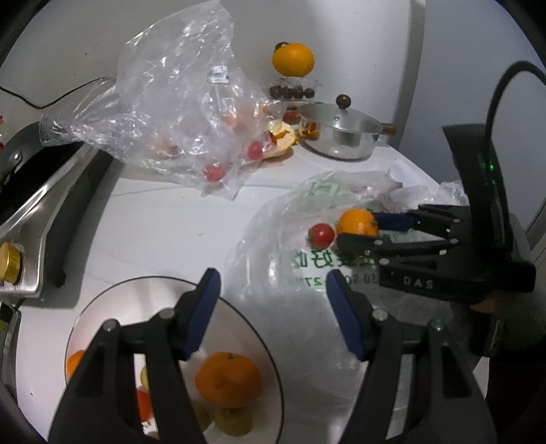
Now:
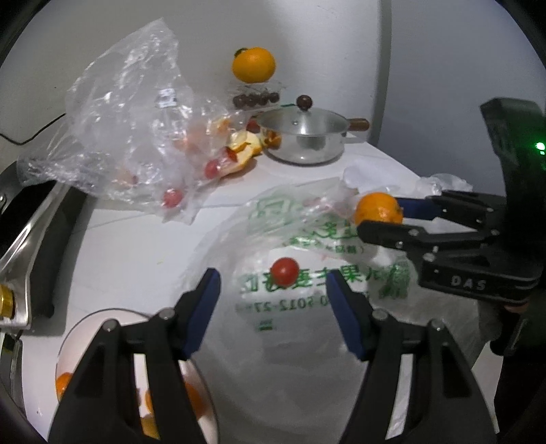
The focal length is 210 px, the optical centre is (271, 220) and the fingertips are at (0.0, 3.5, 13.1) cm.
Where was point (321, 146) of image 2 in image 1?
[355, 144]
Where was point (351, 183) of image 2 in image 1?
[395, 178]
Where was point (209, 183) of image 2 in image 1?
[251, 163]
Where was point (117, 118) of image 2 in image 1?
[169, 84]
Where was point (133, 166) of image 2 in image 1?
[178, 135]
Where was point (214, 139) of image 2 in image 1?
[260, 122]
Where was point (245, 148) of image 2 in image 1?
[284, 136]
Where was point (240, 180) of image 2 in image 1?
[280, 165]
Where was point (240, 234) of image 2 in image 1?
[291, 212]
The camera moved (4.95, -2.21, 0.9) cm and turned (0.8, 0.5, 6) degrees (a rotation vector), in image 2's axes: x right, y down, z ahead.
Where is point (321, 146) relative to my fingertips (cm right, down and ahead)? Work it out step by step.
Same point in image 1: (355, 144)
Lens distortion: too large to triangulate
Estimated depth: about 31.0 cm
Right of the camera: about 7.9 cm
Down from the camera: about -11.7 cm
Offset = (right, down, depth) - fingertips = (7.9, -11.7, 31.0) - (0.0, 3.5, 13.1) = (7.9, -15.2, 17.9) cm
Would the fingertips close on that exact spot? no
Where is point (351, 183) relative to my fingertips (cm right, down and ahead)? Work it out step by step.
Same point in image 1: (395, 178)
Lens distortion: too large to triangulate
Estimated depth: about 18.8 cm
Right of the camera: about 7.6 cm
Down from the camera: about -3.5 cm
Offset = (right, down, depth) - fingertips = (7.6, -3.5, 18.8) - (0.0, 3.5, 13.1) = (7.6, -7.0, 5.7) cm
Would the fingertips close on that exact spot? no
